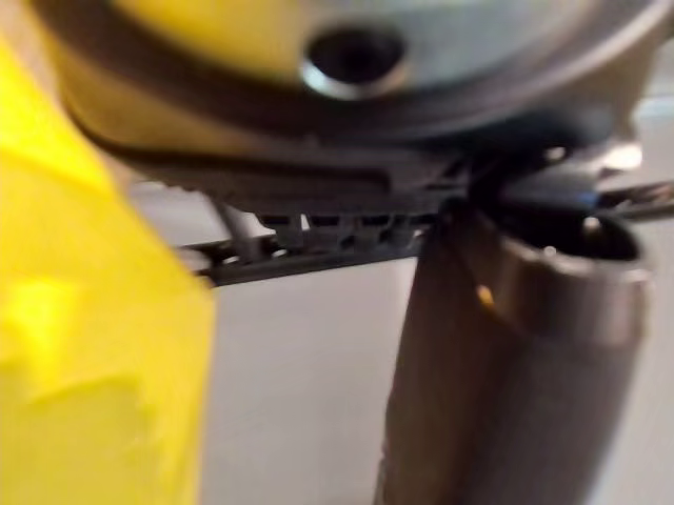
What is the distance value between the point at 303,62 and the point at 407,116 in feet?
0.053

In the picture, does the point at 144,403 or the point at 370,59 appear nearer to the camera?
the point at 370,59

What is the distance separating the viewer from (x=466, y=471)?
0.059m

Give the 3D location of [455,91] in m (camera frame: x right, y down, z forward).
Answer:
(0.015, -0.025, 0.044)

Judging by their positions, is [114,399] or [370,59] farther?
[114,399]

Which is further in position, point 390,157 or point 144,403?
point 144,403

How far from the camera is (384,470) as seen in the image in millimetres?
86

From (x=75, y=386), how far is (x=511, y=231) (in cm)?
19.9

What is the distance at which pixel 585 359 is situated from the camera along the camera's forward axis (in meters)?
0.045

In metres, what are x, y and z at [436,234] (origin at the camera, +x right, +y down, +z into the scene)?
(0.018, -0.007, 0.065)

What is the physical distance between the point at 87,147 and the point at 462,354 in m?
0.243

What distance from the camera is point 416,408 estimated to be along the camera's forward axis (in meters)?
0.069

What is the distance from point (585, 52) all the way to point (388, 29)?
26 millimetres

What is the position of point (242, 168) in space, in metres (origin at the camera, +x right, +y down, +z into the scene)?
(-0.019, -0.018, 0.055)

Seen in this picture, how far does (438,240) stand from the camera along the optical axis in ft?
0.209

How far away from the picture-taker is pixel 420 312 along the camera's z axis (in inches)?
2.66

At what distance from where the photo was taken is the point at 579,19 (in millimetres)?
38

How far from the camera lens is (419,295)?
6.9cm

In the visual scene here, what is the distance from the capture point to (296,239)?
100 millimetres
